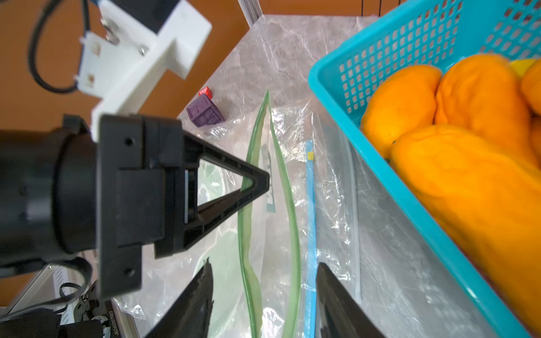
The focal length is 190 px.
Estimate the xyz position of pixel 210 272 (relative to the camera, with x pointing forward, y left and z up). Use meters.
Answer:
(0.089, 0.026, -0.047)

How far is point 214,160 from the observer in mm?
119

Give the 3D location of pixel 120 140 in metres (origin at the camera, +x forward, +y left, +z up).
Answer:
(0.068, 0.051, 0.008)

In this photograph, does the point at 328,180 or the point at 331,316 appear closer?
the point at 331,316

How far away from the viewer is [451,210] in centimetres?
14.4

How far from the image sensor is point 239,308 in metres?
0.256

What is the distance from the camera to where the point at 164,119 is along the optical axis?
0.079 metres

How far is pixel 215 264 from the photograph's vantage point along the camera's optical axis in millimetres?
294

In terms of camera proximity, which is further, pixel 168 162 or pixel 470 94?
pixel 470 94

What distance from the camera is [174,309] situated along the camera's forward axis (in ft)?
0.219

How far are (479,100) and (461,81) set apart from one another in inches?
1.18

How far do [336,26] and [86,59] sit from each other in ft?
1.583

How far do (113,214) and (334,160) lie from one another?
0.923 ft

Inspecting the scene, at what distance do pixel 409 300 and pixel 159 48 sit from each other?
301mm

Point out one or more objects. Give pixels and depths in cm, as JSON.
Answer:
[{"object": "basket wall", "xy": [380, 49], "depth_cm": 25.1}, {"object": "blue zipper", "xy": [310, 205], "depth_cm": 28.2}]

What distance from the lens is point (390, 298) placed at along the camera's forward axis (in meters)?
0.207

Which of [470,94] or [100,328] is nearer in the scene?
[470,94]

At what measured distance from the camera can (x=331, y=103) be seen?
214 millimetres
